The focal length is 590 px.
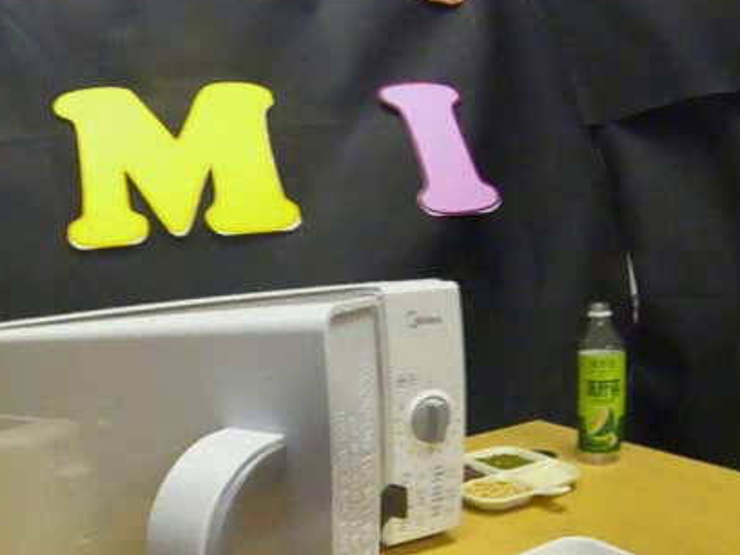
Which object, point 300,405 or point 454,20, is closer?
point 300,405

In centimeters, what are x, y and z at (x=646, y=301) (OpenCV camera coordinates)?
(63.8, 2.4, 121.6)

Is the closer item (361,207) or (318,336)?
(318,336)

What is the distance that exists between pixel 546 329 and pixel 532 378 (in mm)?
110

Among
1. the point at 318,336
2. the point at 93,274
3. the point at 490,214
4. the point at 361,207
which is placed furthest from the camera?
the point at 490,214

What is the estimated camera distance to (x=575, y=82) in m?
1.306

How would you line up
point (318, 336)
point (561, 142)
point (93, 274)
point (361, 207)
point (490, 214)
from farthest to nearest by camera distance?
point (561, 142)
point (490, 214)
point (361, 207)
point (93, 274)
point (318, 336)

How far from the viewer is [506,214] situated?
3.548 feet

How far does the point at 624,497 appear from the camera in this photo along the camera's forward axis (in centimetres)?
54.9

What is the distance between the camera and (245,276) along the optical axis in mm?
818

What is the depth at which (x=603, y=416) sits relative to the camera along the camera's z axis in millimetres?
659

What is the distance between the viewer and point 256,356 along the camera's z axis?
0.135 metres

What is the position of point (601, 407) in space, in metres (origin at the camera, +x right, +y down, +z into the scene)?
(0.293, 0.155, 0.660)

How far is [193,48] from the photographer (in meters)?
0.856

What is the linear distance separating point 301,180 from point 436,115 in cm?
32.0

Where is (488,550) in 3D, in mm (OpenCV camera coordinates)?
(122, 254, 454)

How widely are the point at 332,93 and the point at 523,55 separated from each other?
55.4 centimetres

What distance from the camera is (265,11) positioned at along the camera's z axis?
0.939m

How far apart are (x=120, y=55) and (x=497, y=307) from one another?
2.555ft

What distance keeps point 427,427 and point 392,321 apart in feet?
0.324

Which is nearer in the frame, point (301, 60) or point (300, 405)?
point (300, 405)

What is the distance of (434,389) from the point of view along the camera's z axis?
0.452 m

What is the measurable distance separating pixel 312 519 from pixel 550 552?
372 mm
